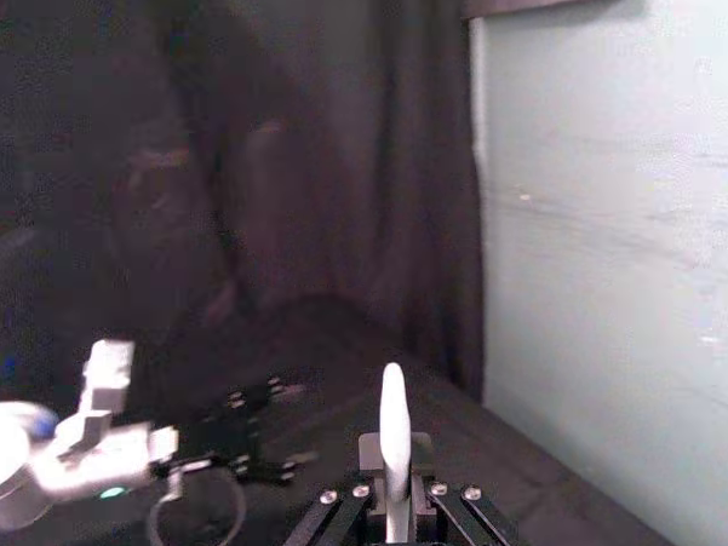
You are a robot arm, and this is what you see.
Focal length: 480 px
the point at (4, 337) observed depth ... 77.2 cm
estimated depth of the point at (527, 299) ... 92.5 cm
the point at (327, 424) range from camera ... 63.3 cm
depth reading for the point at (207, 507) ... 53.2 cm
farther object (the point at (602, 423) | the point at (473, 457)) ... the point at (602, 423)
